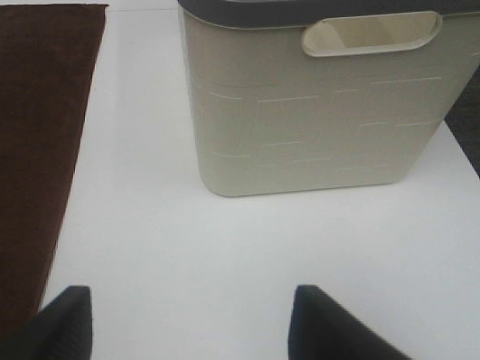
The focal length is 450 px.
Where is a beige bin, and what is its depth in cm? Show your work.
Location: (334, 99)
Edges: (191, 98), (456, 98)
Size in pixels = 456 - 191 = 265 px
Actual size ≈ 19.9 cm
Distance from the camera = focal length × actual size / size in pixels = 450 × 19.9 / 265 = 33.8 cm
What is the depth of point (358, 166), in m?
0.406
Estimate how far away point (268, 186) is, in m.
0.419
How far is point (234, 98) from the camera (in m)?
0.329
